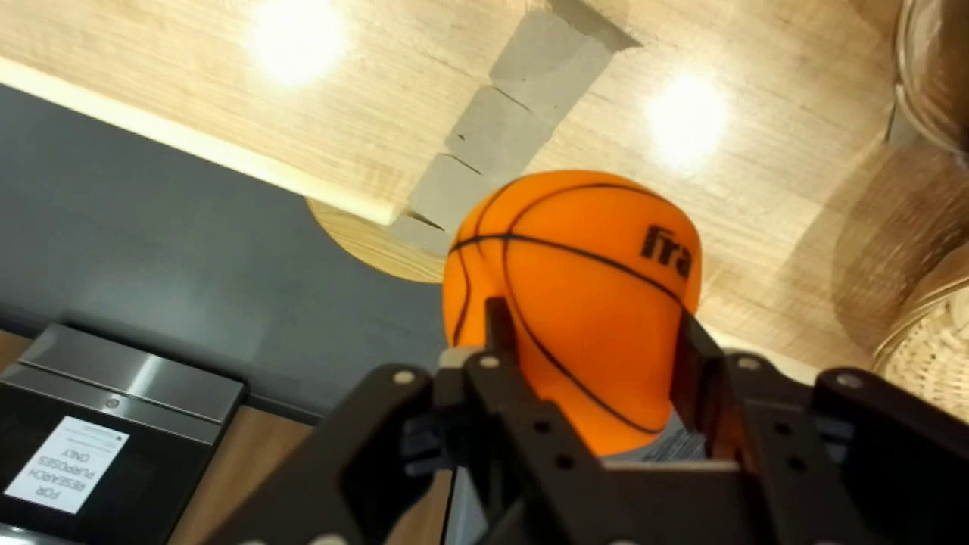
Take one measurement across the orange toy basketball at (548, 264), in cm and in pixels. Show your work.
Physical size ≈ 7.1 cm
Edges: (475, 209), (672, 358)
Size in the image = sqrt((672 - 475)^2 + (358 - 209)^2) = 247 px
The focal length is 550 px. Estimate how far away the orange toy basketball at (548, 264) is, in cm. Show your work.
Distance = focal length * physical size / size in the image = 550 * 7.1 / 247 = 15.8 cm
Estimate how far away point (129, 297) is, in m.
2.010
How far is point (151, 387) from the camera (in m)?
2.026
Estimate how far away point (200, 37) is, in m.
0.289
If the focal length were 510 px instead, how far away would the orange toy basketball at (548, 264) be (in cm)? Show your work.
Distance = focal length * physical size / size in the image = 510 * 7.1 / 247 = 14.7 cm
